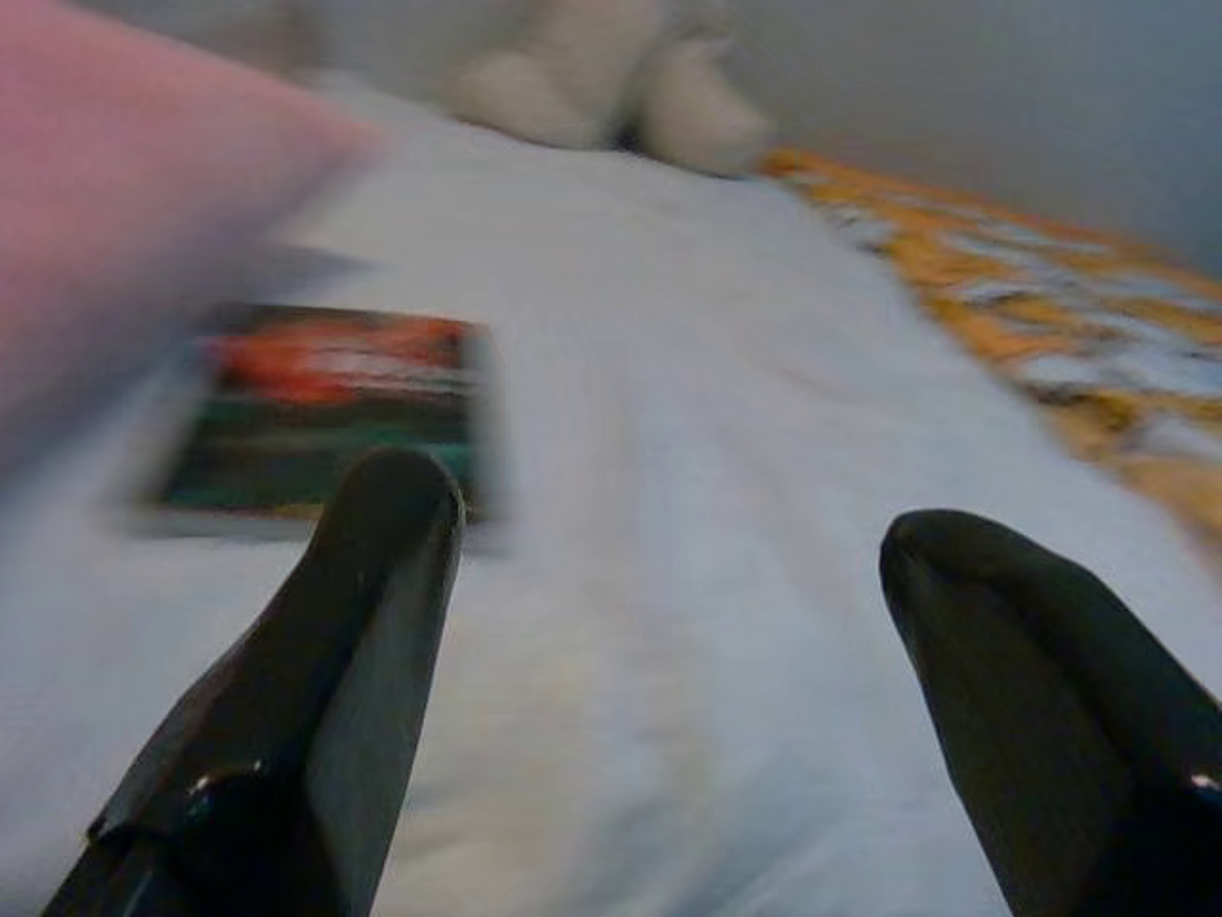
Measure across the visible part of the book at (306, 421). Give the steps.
True size ≈ 12.7 cm
Opposite edges: (189, 416), (483, 429)
Apparent size = √((483 − 189)² + (429 − 416)²) = 294 px
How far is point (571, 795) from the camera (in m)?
0.253
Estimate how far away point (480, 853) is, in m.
0.239
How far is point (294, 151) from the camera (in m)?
0.424
